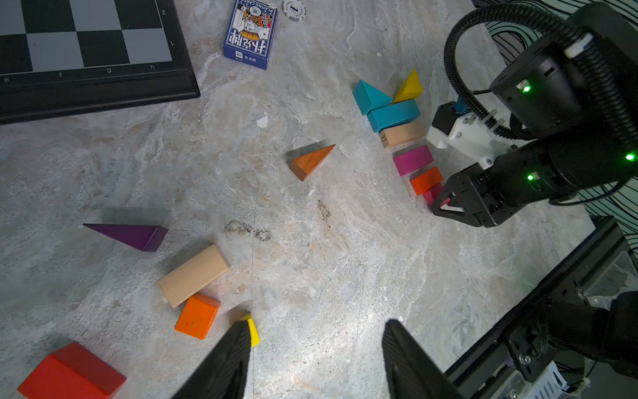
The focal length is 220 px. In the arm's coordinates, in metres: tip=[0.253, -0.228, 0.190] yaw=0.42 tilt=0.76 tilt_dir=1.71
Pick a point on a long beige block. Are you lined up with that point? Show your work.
Long beige block: at (193, 275)
Spot straight below the gripper: (275, 288)
Error right in the picture ~ -0.084 m
Error up in the picture ~ 0.017 m
Picture right, in the arm's axes = (cos(yaw), sin(yaw)) = (cos(0.42), sin(0.42)) = (0.913, 0.408)
Picture up, in the arm's axes = (-sin(yaw), cos(yaw)) = (-0.408, 0.913)
Move = error right * picture right + error up * picture up = -0.084 * (0.913, 0.408) + 0.017 * (-0.408, 0.913) = (-0.084, -0.019) m
New position = tip + move = (0.253, -0.228) + (-0.084, -0.019) = (0.169, -0.247) m
Length of the move = sqrt((-0.084)**2 + (-0.019)**2) = 0.086 m
Lined up (within 0.02 m)? 0.086 >= 0.02, so no
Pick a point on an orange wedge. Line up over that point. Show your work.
Orange wedge: at (311, 160)
Spot straight below the gripper: (275, 288)
Error right in the picture ~ 0.034 m
Error up in the picture ~ 0.143 m
Picture right, in the arm's axes = (cos(yaw), sin(yaw)) = (cos(0.42), sin(0.42)) = (0.913, 0.408)
Picture up, in the arm's axes = (-sin(yaw), cos(yaw)) = (-0.408, 0.913)
Move = error right * picture right + error up * picture up = 0.034 * (0.913, 0.408) + 0.143 * (-0.408, 0.913) = (-0.027, 0.144) m
New position = tip + move = (0.253, -0.228) + (-0.027, 0.144) = (0.226, -0.084) m
Length of the move = sqrt((-0.027)**2 + 0.144**2) = 0.147 m
Lined up before moving (within 0.02 m)? 0.147 >= 0.02, so no
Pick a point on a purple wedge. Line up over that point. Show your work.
Purple wedge: at (132, 235)
Spot straight below the gripper: (275, 288)
Error right in the picture ~ -0.141 m
Error up in the picture ~ 0.052 m
Picture right, in the arm's axes = (cos(yaw), sin(yaw)) = (cos(0.42), sin(0.42)) = (0.913, 0.408)
Picture up, in the arm's axes = (-sin(yaw), cos(yaw)) = (-0.408, 0.913)
Move = error right * picture right + error up * picture up = -0.141 * (0.913, 0.408) + 0.052 * (-0.408, 0.913) = (-0.150, -0.010) m
New position = tip + move = (0.253, -0.228) + (-0.150, -0.010) = (0.103, -0.238) m
Length of the move = sqrt((-0.150)**2 + (-0.010)**2) = 0.150 m
Lined up before moving (within 0.02 m)? 0.150 >= 0.02, so no
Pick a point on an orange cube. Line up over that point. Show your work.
Orange cube: at (197, 315)
Spot straight below the gripper: (275, 288)
Error right in the picture ~ -0.076 m
Error up in the picture ~ -0.019 m
Picture right, in the arm's axes = (cos(yaw), sin(yaw)) = (cos(0.42), sin(0.42)) = (0.913, 0.408)
Picture up, in the arm's axes = (-sin(yaw), cos(yaw)) = (-0.408, 0.913)
Move = error right * picture right + error up * picture up = -0.076 * (0.913, 0.408) + (-0.019) * (-0.408, 0.913) = (-0.062, -0.048) m
New position = tip + move = (0.253, -0.228) + (-0.062, -0.048) = (0.191, -0.276) m
Length of the move = sqrt((-0.062)**2 + (-0.048)**2) = 0.078 m
Lined up before moving (within 0.02 m)? 0.078 >= 0.02, so no
